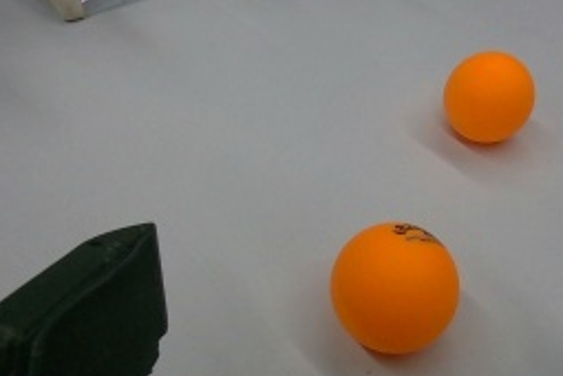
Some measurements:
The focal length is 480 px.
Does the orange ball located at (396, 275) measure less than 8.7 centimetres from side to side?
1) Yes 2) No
1

